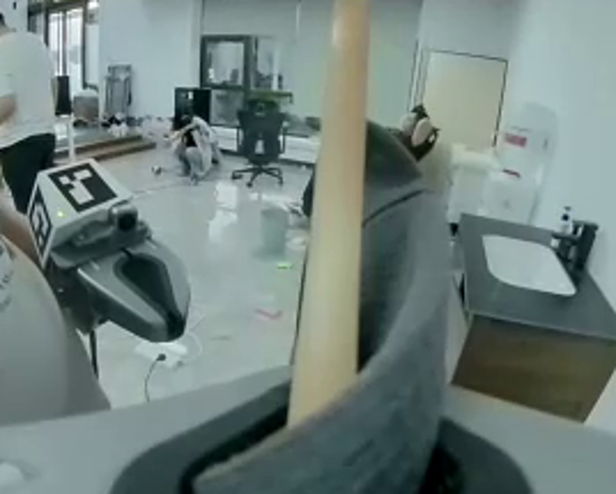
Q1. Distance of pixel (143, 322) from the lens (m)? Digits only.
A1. 0.269

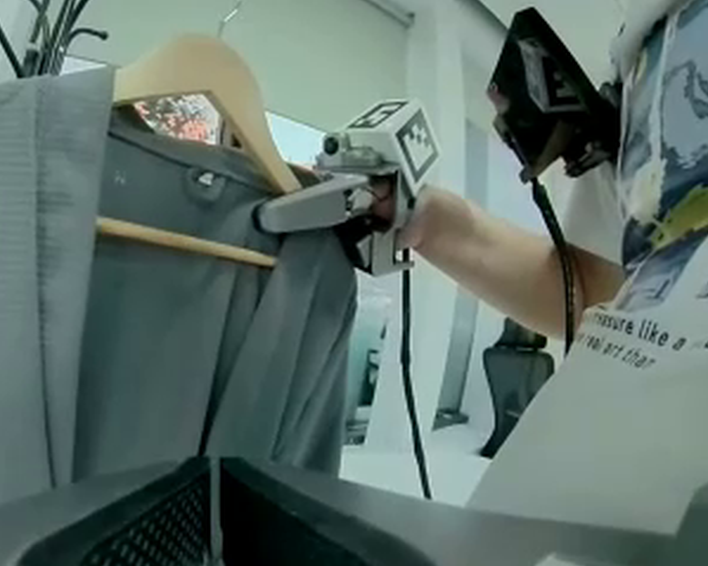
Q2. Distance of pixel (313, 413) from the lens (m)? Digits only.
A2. 0.344

